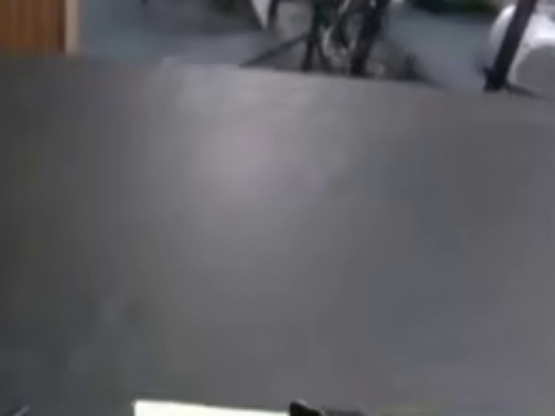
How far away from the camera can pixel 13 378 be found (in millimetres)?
247

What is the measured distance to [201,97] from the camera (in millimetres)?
487

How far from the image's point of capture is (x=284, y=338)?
0.300 m

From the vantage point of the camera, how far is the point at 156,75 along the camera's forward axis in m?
0.504

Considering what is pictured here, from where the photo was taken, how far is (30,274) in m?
0.298

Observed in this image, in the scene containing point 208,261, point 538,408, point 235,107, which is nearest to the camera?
point 538,408

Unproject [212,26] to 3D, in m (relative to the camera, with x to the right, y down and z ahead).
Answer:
(-0.297, -0.785, 3.102)

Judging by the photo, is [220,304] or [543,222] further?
[543,222]

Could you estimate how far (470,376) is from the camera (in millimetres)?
305

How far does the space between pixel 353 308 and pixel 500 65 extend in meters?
2.336

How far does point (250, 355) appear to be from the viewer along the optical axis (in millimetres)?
286

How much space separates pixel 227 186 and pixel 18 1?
2.504 feet

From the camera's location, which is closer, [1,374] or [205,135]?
[1,374]

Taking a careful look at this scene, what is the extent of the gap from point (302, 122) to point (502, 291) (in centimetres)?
17.9

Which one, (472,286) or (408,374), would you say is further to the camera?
(472,286)

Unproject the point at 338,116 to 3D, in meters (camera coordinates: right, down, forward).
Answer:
(0.038, -0.062, 0.500)

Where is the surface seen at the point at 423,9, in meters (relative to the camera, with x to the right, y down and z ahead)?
(0.703, -0.991, 3.807)

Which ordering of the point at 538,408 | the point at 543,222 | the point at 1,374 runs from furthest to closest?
the point at 543,222, the point at 538,408, the point at 1,374

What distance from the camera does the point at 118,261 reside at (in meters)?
0.319

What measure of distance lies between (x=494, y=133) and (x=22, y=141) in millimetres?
322

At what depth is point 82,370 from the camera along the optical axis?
0.258m

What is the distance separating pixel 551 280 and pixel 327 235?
0.370 ft

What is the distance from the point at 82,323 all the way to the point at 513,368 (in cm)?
18.3
